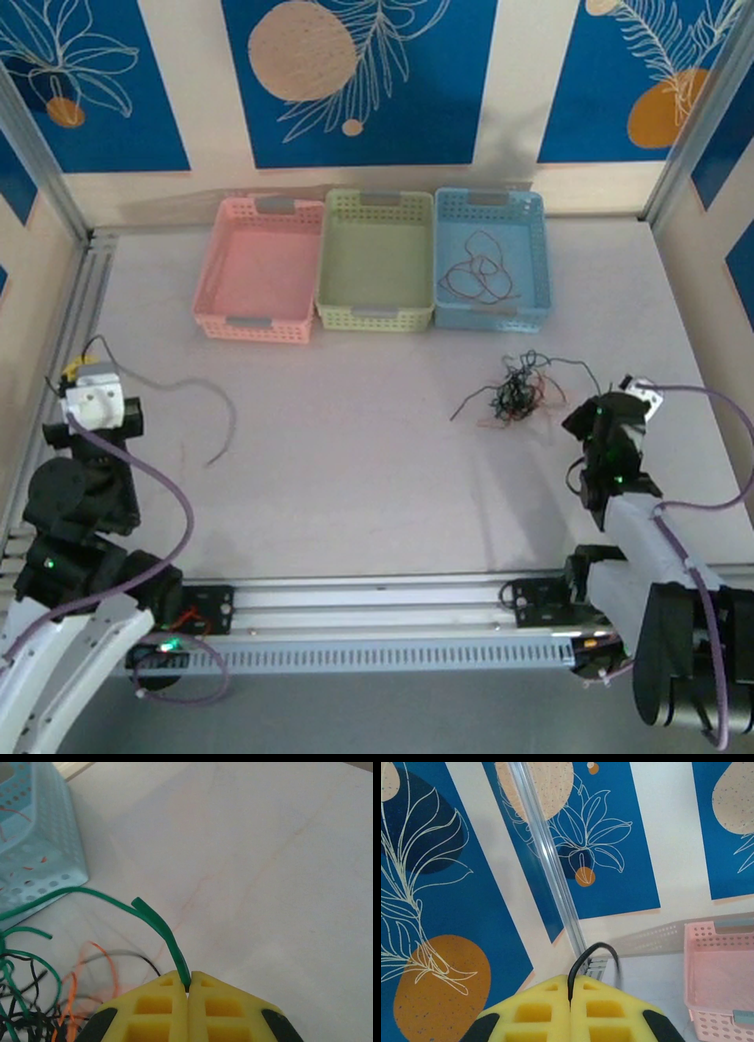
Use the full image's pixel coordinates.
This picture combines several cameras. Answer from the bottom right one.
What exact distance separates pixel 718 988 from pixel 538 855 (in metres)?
0.533

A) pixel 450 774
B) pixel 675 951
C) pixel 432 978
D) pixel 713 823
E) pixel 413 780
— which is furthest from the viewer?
pixel 675 951

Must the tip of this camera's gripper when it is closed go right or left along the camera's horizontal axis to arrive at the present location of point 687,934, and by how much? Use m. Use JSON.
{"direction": "right", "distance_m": 0.286}

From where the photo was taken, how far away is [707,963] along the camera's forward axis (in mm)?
547

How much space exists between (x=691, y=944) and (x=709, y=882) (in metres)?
0.161

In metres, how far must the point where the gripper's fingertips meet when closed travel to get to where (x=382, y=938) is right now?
0.290

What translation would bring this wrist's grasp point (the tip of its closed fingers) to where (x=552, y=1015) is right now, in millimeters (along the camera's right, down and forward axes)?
(-6, -3, -30)

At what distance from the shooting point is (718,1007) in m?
0.430

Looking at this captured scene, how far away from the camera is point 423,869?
33.6 centimetres

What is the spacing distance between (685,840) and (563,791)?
334 mm

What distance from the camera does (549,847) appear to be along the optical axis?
2.150 feet

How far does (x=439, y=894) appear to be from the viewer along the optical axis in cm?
35.2

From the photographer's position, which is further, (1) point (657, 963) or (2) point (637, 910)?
(2) point (637, 910)

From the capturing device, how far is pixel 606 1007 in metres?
0.074

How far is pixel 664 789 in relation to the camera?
525 millimetres

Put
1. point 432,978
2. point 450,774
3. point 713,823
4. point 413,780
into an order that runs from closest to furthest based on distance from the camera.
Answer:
point 432,978 → point 413,780 → point 450,774 → point 713,823

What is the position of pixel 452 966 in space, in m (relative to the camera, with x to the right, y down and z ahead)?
(-0.178, 0.100, 0.351)

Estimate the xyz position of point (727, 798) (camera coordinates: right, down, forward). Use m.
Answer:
(0.347, -0.224, 0.492)

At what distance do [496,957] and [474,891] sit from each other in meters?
0.130

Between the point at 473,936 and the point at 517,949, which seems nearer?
the point at 473,936

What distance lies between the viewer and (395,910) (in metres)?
0.292

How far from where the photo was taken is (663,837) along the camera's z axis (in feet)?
1.853

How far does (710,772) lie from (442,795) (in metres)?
0.537

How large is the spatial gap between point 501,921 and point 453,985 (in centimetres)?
15.5

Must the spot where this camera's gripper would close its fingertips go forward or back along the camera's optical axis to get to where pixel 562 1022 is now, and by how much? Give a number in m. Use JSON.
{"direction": "back", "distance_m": 0.034}

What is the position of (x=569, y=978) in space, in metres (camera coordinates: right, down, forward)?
(0.001, 0.029, 0.086)
